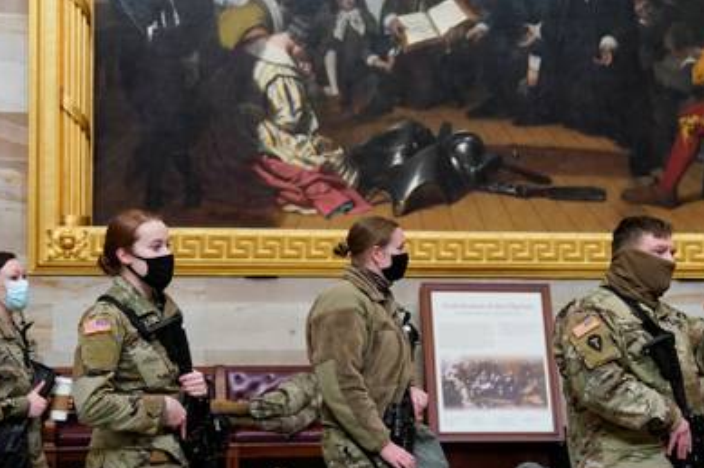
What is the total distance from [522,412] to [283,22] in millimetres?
2886

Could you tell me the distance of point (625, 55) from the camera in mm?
12095

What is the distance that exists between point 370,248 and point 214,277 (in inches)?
197

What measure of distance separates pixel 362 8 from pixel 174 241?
191 centimetres

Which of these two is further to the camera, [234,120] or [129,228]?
[234,120]

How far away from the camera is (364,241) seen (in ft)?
22.5

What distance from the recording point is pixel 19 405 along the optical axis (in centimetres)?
692

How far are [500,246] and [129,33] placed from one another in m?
2.69

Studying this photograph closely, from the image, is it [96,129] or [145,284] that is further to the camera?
[96,129]

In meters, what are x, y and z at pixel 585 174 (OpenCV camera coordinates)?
(1.52, -0.39, 12.07)

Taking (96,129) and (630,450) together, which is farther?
(96,129)

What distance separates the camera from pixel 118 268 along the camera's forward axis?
19.5ft

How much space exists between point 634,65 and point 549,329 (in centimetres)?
184

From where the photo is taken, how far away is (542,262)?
1195 cm

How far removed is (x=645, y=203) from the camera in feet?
39.7

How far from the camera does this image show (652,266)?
6.06 m

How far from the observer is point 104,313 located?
19.0ft

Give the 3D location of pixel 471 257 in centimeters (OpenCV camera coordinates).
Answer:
(77, 15, 1193)

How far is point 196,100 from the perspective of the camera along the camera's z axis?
11.8 meters

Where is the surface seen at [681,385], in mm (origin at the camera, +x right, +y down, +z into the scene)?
(1090, 502, 6077)

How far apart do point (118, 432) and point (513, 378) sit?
19.9 feet
